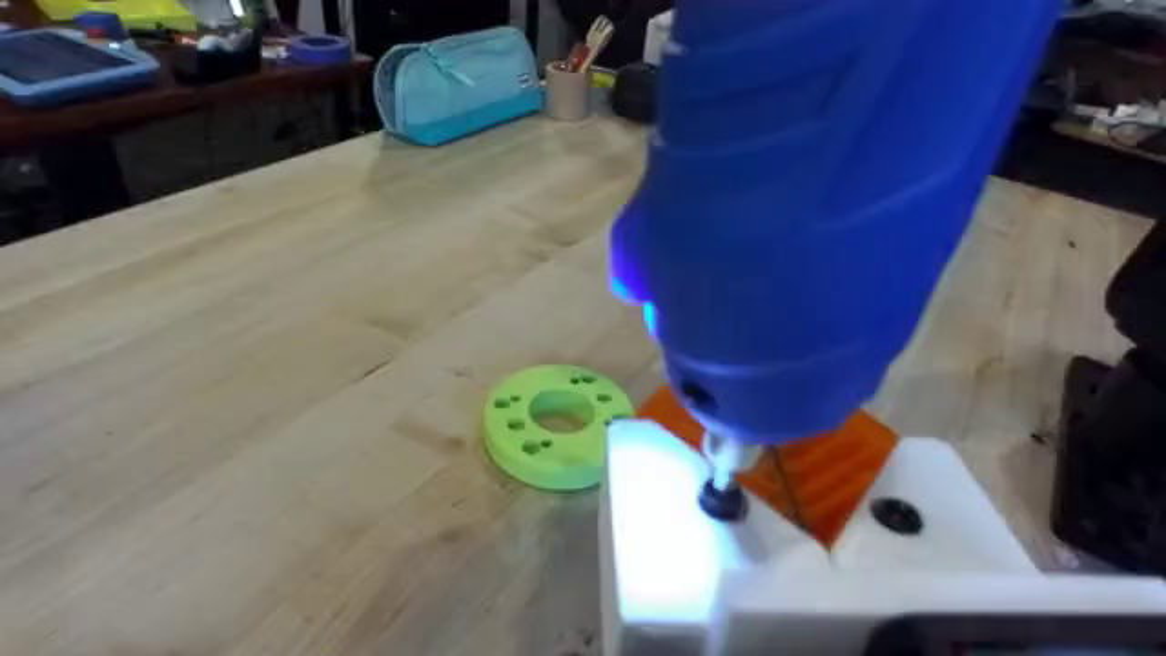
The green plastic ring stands 21 mm high.
